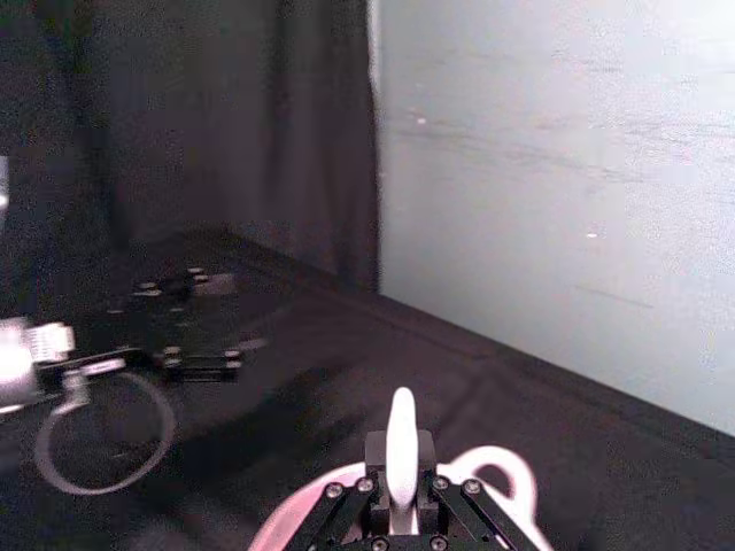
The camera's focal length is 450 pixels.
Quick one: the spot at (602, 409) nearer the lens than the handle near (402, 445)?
No
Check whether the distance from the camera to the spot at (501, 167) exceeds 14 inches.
Yes
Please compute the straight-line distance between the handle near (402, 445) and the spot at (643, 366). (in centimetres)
72.9 centimetres
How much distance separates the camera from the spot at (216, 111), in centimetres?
74.8 centimetres
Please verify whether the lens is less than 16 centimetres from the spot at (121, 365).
No
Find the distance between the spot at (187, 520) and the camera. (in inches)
13.2 inches
